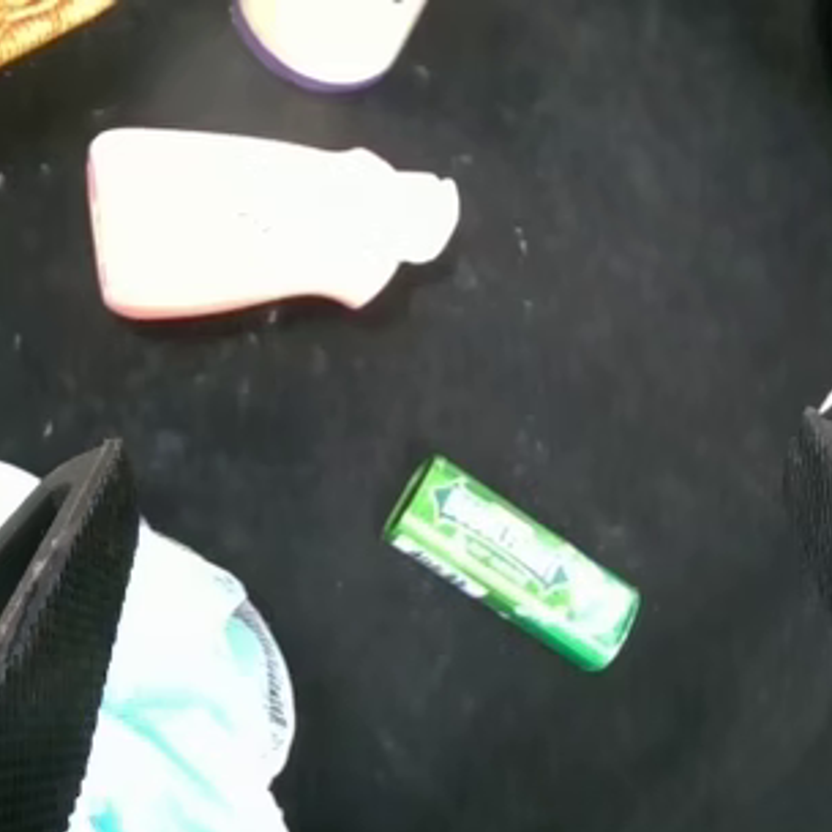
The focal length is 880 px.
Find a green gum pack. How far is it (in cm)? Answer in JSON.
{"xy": [456, 527], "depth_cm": 26.5}
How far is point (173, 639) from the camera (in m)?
0.157
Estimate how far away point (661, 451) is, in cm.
31.8
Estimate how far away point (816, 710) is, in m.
0.313
